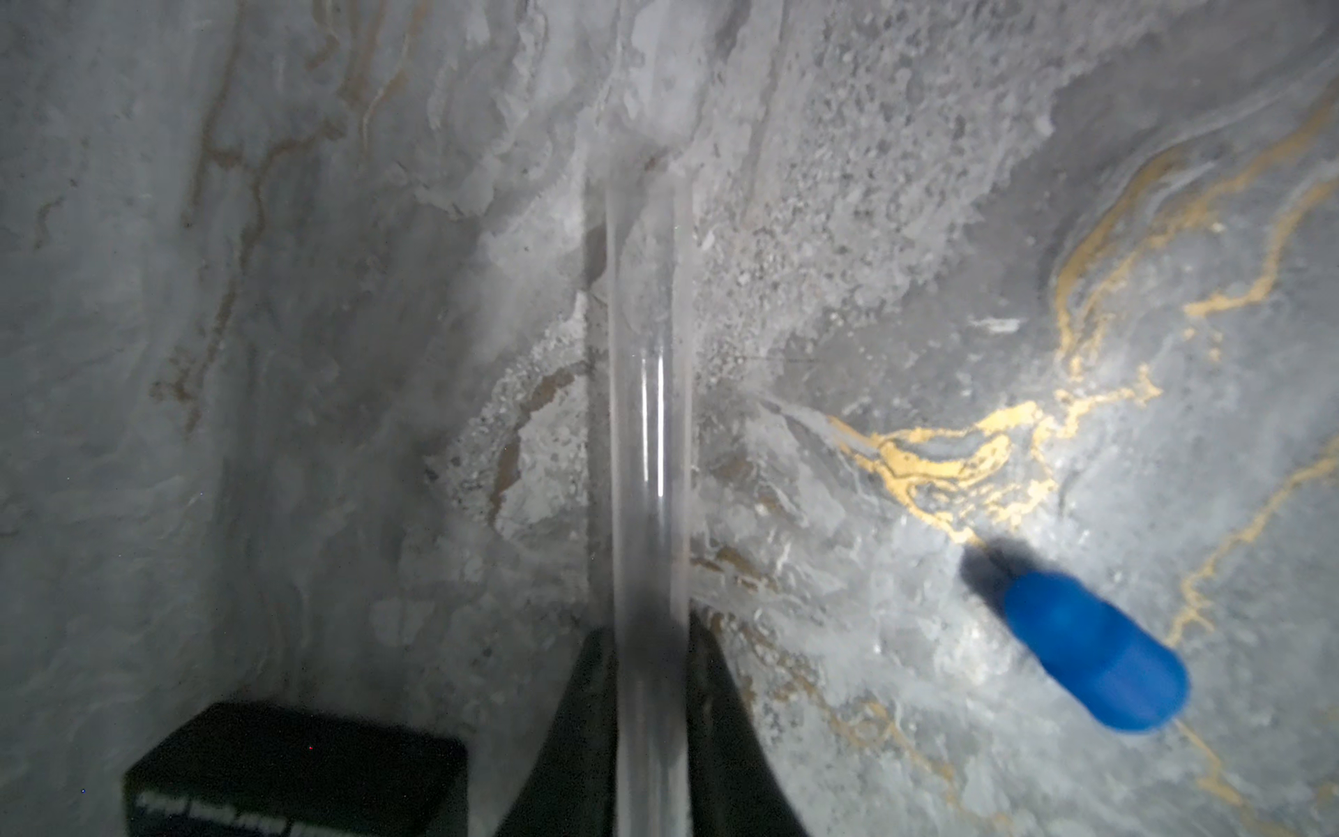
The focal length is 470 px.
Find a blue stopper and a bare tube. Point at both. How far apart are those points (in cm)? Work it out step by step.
Blue stopper: at (1118, 669), depth ≈ 7.0 cm
Bare tube: at (648, 204), depth ≈ 8.0 cm
Offset across the image ≈ 9.8 cm
Depth offset = 8.0 - 7.0 = 1.0 cm
Straight-line distance = √(offset across the image² + depth offset²) = √(9.8² + 1.0²) = 9.9 cm
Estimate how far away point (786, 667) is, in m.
0.087
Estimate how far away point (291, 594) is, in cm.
10.1
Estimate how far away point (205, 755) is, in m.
0.091
